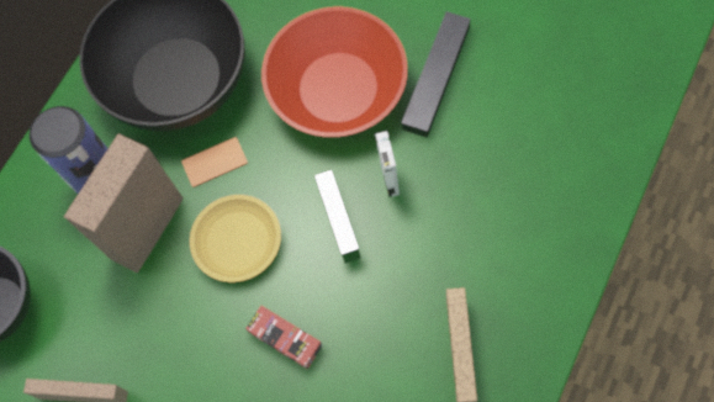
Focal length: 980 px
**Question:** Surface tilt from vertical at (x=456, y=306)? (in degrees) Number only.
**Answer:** 90

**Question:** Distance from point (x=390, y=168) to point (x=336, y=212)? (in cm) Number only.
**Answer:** 7.8

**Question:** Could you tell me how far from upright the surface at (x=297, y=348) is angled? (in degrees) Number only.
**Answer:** 90

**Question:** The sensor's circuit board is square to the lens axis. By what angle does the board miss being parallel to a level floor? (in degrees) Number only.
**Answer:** 21

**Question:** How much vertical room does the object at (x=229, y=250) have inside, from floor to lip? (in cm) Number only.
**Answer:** 1.2

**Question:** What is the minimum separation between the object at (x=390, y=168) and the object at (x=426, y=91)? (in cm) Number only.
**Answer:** 4.0

